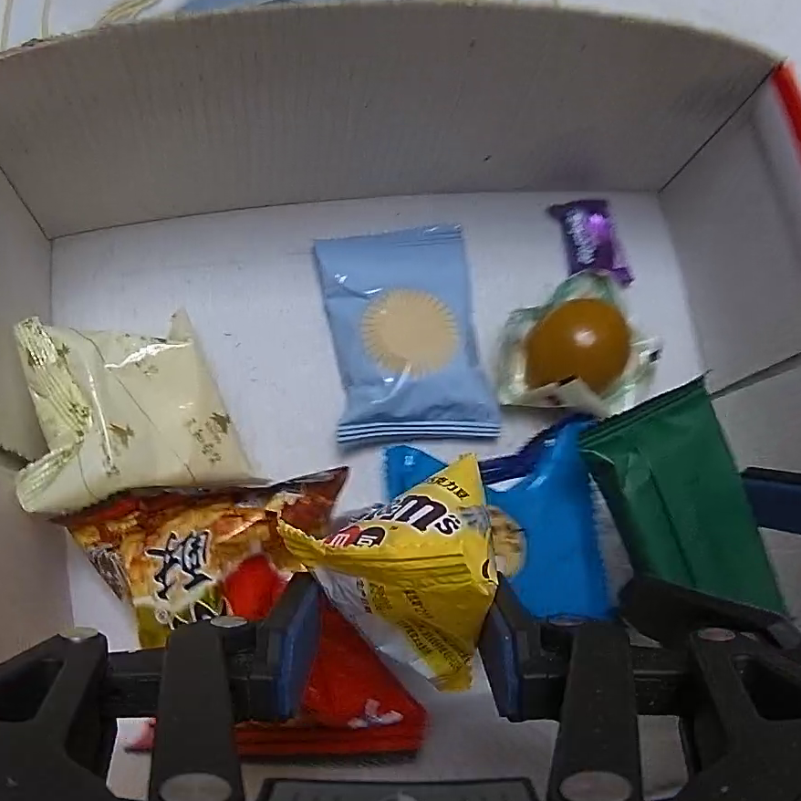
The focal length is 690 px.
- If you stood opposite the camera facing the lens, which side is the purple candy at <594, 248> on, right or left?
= left
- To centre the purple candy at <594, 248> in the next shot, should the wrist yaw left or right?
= right
